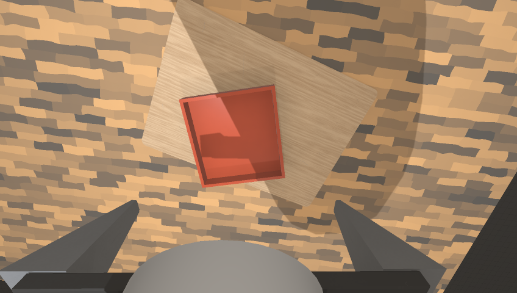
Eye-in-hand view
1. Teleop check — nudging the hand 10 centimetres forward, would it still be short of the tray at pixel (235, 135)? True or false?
true
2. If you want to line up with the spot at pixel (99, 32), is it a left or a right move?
left
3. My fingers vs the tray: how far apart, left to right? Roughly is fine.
left by 2 centimetres
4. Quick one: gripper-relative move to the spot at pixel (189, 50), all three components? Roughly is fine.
left by 7 centimetres, up by 7 centimetres, forward by 22 centimetres
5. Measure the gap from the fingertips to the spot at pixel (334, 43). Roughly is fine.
approximately 25 centimetres
